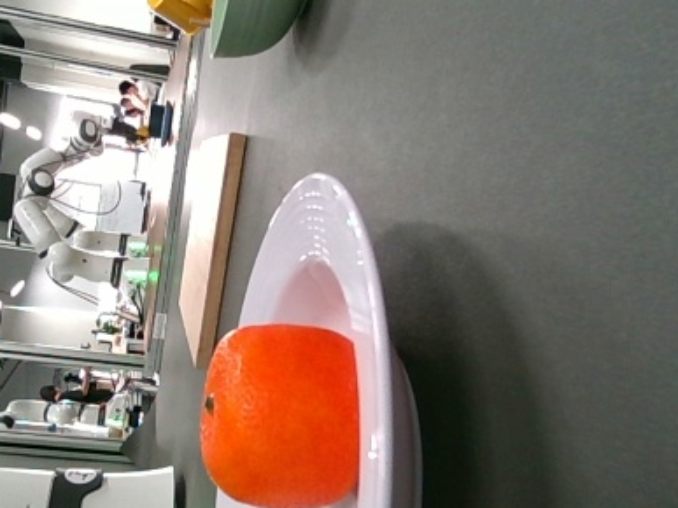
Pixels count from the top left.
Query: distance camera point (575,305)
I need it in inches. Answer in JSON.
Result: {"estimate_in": 6.0}
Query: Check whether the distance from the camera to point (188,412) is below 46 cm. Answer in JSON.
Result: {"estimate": false}
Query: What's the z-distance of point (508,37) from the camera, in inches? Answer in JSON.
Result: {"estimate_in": 7.8}
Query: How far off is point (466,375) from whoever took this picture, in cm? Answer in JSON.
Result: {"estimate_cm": 18.9}
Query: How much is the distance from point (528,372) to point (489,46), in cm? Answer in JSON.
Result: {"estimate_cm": 10.0}
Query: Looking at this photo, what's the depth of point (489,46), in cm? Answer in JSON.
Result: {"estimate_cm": 20.8}
